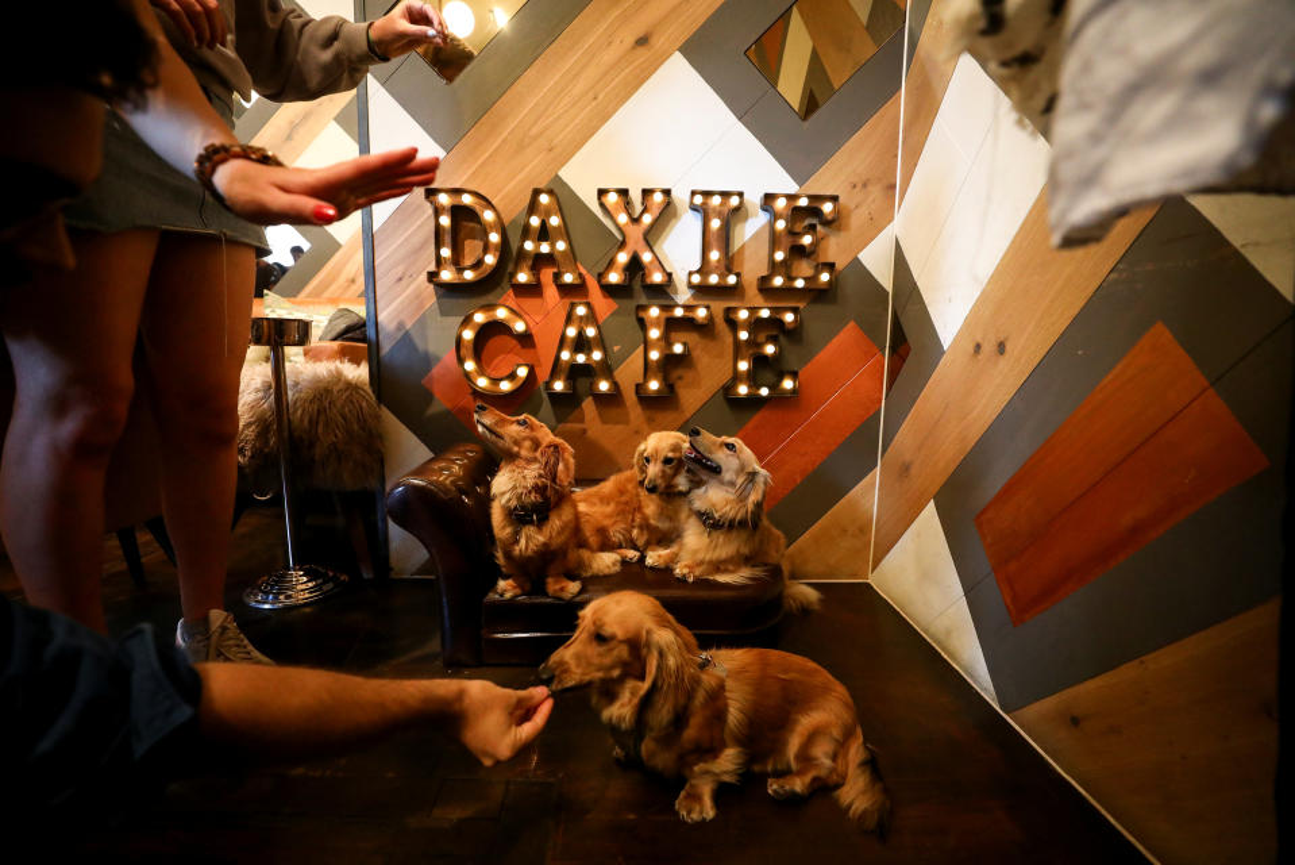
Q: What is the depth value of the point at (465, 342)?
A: approx. 1807 millimetres
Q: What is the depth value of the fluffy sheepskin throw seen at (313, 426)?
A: approx. 1731 millimetres
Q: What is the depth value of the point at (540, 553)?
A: approx. 1420 millimetres
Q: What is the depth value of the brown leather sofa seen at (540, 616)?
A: approx. 1400 millimetres
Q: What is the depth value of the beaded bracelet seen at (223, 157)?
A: approx. 701 millimetres
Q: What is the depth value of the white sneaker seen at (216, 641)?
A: approx. 1142 millimetres
